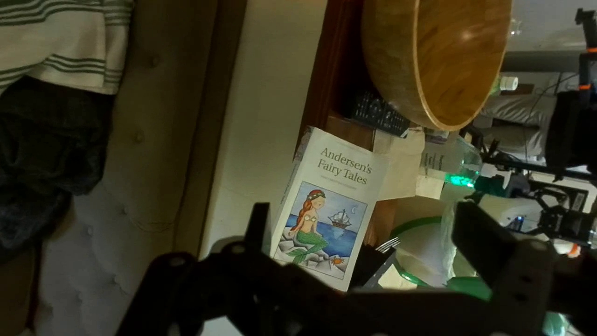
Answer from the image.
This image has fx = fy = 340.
From the camera, how far is pixel (30, 201)?
[A] 73.2 centimeters
[B] 156.8 centimeters
[C] 107.1 centimeters
A
For this image, determine the depth of pixel (320, 137).
[A] 79.6 centimeters
[B] 45.4 centimeters
[C] 139.7 centimeters
B
Which one is farther, camera-wise: pixel (328, 35) or pixel (201, 161)?
[A] pixel (201, 161)
[B] pixel (328, 35)
A
which one closer to camera, pixel (343, 136) or pixel (539, 243)?
[A] pixel (539, 243)
[B] pixel (343, 136)
A
Quick one: depth of pixel (536, 321)?
[A] 13.9 centimeters
[B] 4.0 centimeters
[C] 7.5 centimeters
C
